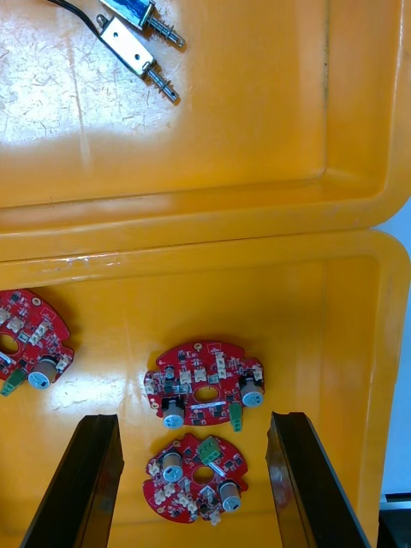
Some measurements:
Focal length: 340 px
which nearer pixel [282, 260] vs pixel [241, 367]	Pixel [282, 260].
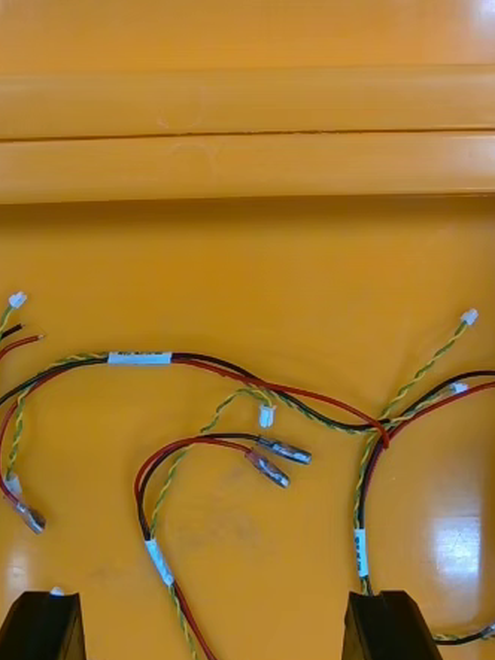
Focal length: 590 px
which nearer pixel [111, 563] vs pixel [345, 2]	Pixel [345, 2].
